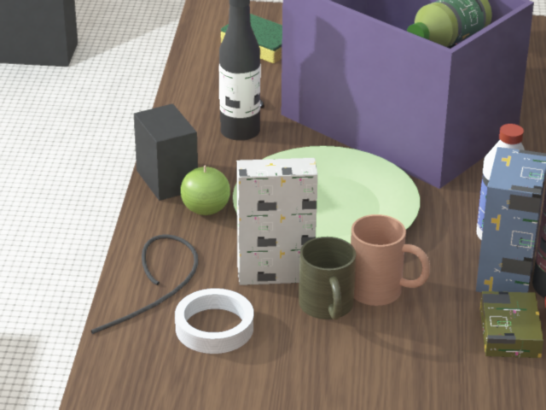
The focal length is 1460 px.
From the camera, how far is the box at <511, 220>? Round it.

Roughly 182 centimetres

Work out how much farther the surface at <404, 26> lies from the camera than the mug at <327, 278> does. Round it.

Roughly 45 centimetres

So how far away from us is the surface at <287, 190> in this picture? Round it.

Roughly 182 centimetres

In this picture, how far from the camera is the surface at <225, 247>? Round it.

Roughly 197 centimetres

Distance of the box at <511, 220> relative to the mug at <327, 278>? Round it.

Roughly 24 centimetres

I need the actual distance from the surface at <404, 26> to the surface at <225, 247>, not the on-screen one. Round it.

Roughly 52 centimetres

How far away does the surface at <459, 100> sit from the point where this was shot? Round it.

Roughly 203 centimetres

